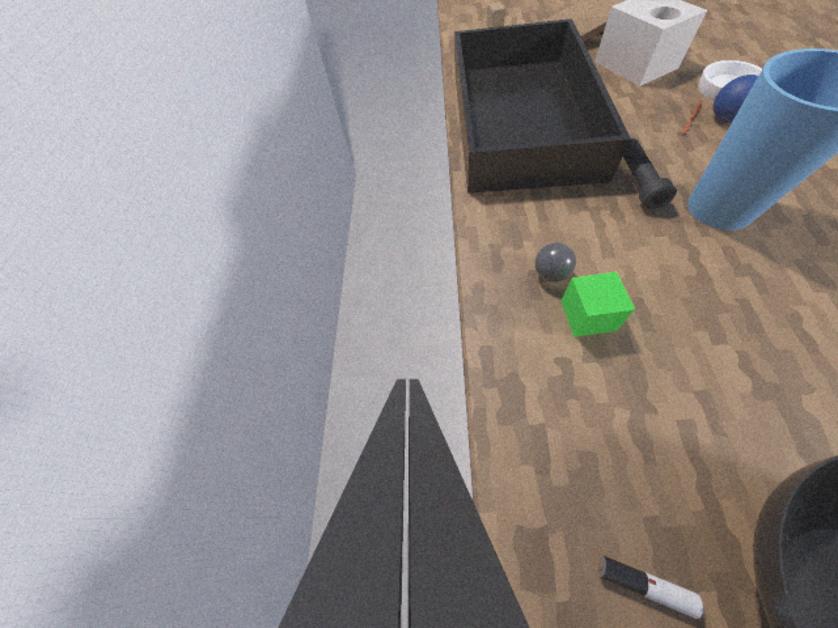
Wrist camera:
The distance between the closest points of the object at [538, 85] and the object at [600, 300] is 12cm.
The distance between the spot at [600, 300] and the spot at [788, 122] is 15cm.
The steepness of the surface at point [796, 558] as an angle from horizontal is 0°.
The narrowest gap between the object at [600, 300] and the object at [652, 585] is 13cm.
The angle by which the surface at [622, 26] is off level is 90°.
